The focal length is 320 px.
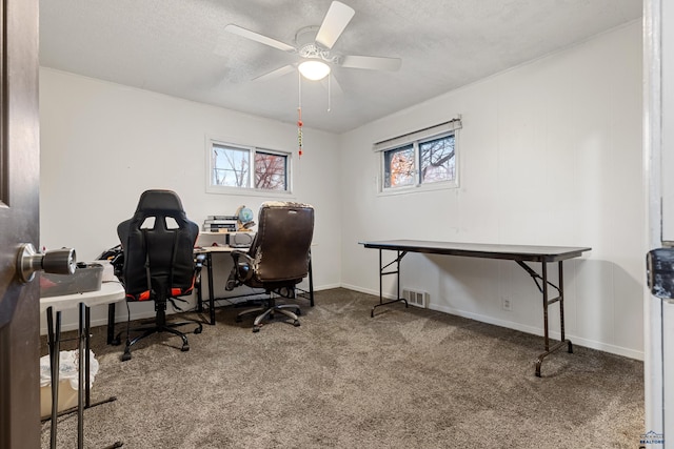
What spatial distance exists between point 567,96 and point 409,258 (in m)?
2.23

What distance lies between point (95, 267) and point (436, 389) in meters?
1.83

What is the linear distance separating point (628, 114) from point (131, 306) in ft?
15.3

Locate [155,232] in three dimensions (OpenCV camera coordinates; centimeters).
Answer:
(-139, 6, 249)

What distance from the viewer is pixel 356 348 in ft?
8.41

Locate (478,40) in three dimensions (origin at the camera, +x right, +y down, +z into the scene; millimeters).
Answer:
(1123, -1461, 2574)

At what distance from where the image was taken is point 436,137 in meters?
3.78

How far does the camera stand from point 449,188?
358 centimetres

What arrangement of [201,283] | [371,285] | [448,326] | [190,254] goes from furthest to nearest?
[371,285], [201,283], [448,326], [190,254]

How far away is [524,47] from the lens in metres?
2.67

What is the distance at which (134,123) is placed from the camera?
3436 mm

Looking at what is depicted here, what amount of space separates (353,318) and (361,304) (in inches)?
23.2

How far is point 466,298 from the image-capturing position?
3.40 m

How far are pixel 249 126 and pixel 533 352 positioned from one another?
3900 mm

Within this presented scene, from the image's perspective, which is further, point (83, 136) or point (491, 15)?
point (83, 136)

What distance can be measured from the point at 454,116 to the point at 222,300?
3.44m

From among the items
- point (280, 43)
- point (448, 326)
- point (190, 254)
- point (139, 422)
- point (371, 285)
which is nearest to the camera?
point (139, 422)

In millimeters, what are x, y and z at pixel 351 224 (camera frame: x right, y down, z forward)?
(216, 0, 4934)

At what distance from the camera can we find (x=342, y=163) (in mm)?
5066

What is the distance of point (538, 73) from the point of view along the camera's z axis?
2.84 metres

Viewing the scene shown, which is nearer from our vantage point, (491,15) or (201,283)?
(491,15)

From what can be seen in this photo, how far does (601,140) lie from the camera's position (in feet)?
8.12
